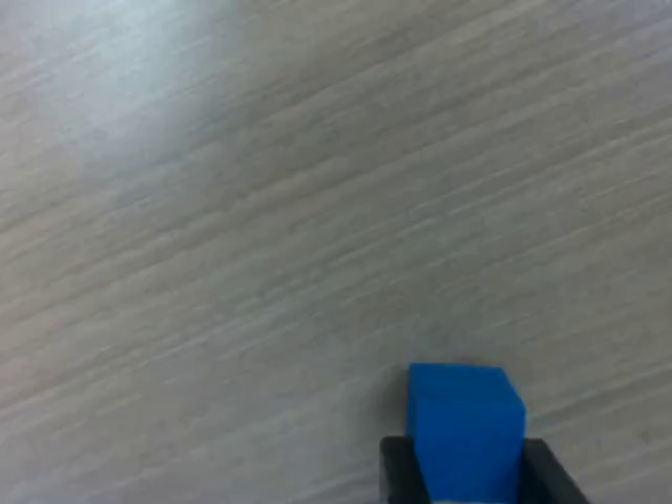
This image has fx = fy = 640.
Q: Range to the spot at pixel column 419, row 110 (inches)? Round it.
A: around 7 inches
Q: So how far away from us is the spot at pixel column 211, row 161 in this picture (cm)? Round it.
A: around 17 centimetres
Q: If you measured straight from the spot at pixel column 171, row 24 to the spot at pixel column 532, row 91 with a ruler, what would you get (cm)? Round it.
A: around 9 centimetres
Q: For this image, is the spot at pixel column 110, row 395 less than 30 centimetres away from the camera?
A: yes
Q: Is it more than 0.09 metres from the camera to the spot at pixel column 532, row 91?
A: yes
